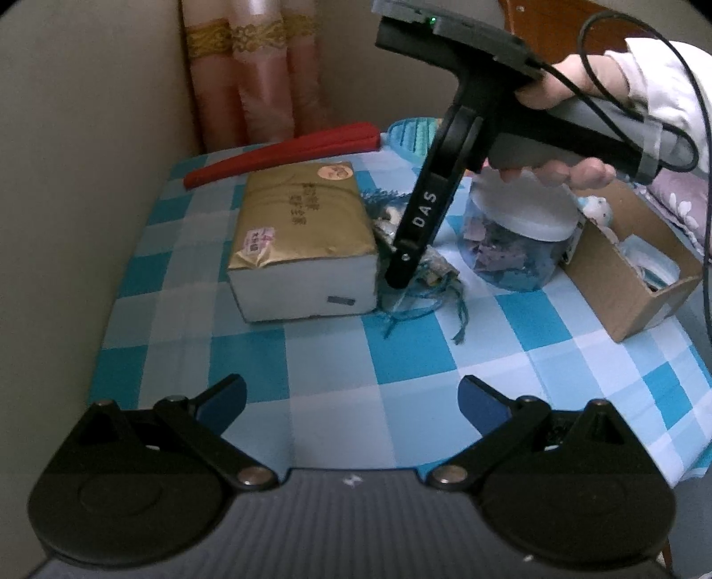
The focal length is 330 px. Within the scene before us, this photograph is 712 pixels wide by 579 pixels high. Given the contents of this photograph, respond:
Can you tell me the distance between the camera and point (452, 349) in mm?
219

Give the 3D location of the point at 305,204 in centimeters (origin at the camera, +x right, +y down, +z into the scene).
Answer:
(-3.3, -6.5, 22.7)

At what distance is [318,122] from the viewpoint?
2.017 ft

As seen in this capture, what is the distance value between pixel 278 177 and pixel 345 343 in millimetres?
144

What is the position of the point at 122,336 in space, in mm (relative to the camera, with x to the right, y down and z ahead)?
(-188, 32, 221)

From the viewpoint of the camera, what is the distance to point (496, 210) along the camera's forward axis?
0.719 ft

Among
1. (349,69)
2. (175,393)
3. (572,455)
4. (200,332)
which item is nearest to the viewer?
(572,455)

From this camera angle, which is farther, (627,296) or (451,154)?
(627,296)

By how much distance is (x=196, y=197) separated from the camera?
353 millimetres

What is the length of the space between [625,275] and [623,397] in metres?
0.093

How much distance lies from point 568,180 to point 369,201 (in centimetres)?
21.1

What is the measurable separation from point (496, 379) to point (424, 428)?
62mm

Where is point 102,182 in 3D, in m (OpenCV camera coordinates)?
(-0.234, -0.107, 0.230)

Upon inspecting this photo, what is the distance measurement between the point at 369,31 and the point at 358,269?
40.83 inches

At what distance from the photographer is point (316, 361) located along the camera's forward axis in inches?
8.38

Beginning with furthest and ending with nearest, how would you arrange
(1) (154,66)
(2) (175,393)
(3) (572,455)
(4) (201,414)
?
1. (1) (154,66)
2. (2) (175,393)
3. (4) (201,414)
4. (3) (572,455)

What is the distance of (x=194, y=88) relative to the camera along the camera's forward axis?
46.2 centimetres

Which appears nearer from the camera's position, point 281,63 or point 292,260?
point 292,260

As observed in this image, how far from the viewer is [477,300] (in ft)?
0.814

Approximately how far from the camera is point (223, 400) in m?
0.106

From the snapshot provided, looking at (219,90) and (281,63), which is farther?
(219,90)

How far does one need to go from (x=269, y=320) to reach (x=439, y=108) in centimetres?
114.6

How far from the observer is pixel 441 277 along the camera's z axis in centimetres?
23.9
